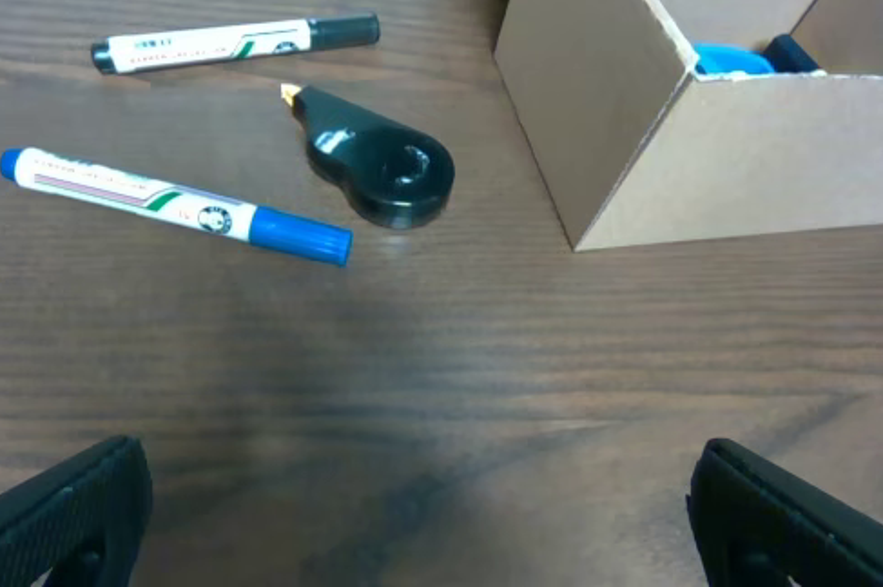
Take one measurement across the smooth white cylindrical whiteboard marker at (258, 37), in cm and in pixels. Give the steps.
Real span ≈ 13.8 cm
Opposite edges: (93, 58), (377, 23)
Span in pixels = sqrt((377 - 93)^2 + (58 - 23)^2) = 286 px
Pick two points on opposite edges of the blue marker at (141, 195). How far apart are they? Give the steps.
Real span ≈ 13.9 cm
Opposite edges: (0, 160), (349, 247)
Span in pixels = sqrt((349 - 0)^2 + (247 - 160)^2) = 360 px
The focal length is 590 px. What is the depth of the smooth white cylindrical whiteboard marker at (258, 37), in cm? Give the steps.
Depth = focal length * real span / span in pixels = 590 * 13.8 / 286 = 28.5 cm
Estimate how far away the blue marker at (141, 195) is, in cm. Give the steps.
Depth = focal length * real span / span in pixels = 590 * 13.9 / 360 = 22.8 cm
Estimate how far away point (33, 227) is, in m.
0.228
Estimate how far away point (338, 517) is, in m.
0.187
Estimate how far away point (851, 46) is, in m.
0.322
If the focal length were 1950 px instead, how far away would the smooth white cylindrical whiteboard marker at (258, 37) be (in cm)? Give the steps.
Depth = focal length * real span / span in pixels = 1950 * 13.8 / 286 = 94.1 cm
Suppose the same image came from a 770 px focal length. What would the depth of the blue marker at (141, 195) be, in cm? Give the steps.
Depth = focal length * real span / span in pixels = 770 * 13.9 / 360 = 29.7 cm
